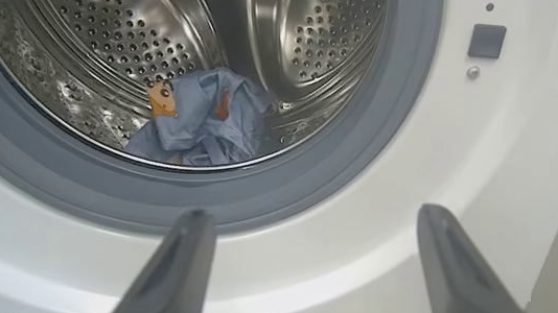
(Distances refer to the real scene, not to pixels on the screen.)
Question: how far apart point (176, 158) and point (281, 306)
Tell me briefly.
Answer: approx 17.9 centimetres

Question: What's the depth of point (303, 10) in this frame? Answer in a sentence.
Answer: It's roughly 66.0 centimetres from the lens.

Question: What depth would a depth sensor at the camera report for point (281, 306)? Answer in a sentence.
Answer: The camera is 41.4 centimetres from point (281, 306).

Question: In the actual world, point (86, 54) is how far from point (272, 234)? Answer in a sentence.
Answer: My estimate is 38.6 centimetres.

